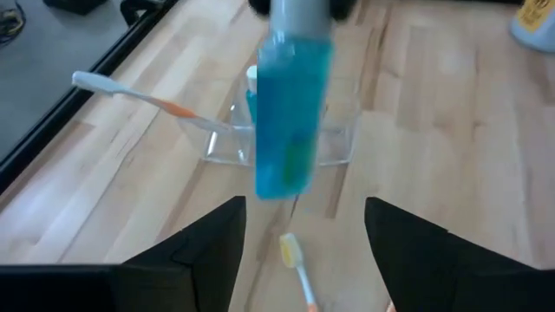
Along its own axes, the gripper should go toward the orange-and-white toothbrush seen at (139, 95) by 5.3 inches left and 0.9 inches up.
Along its own axes, the gripper should go toward the small blue tube seen at (290, 113) by 0.2 inches left and 1.4 inches up.
The forward distance from the fingertips along the tool axis to the orange-and-white toothbrush seen at (139, 95) is 6.0 inches.
